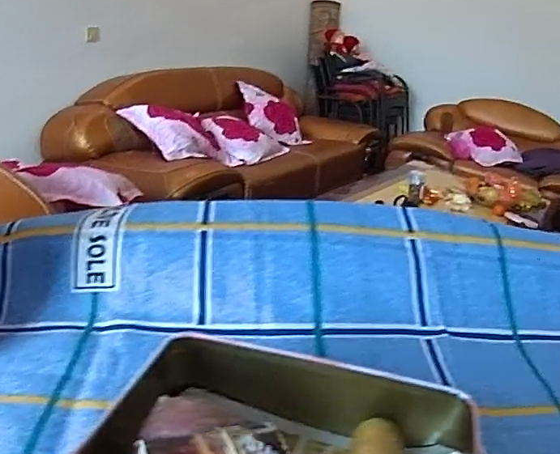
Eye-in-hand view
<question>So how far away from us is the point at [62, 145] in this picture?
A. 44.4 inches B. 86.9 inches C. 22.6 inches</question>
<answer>B.</answer>
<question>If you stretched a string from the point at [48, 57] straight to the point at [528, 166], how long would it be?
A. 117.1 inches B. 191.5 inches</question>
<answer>A.</answer>
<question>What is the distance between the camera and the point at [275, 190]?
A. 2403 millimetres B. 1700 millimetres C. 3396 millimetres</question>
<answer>A.</answer>
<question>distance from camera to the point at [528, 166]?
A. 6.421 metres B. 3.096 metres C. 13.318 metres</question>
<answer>B.</answer>
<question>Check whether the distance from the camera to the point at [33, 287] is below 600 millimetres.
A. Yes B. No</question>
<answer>A.</answer>
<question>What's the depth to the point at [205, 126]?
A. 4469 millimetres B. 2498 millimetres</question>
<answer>B.</answer>
